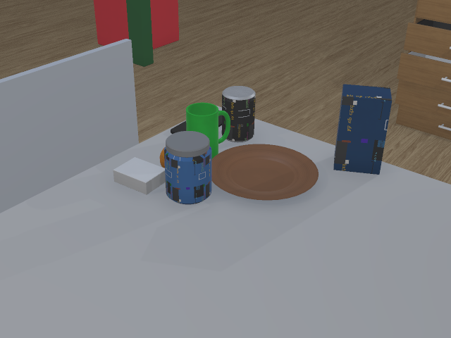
Measured from the camera, the spot at (282, 123) is 2.9 m away.
The distance from the jar near (187, 167) to the can near (239, 113) is 0.3 m.
The distance between the lens and the box near (139, 175) is 1.1 m.
The distance between the lens and the jar near (187, 167) is 1.0 m.
The direct distance between the box near (139, 175) and the spot at (282, 123) works out to 1.9 m.
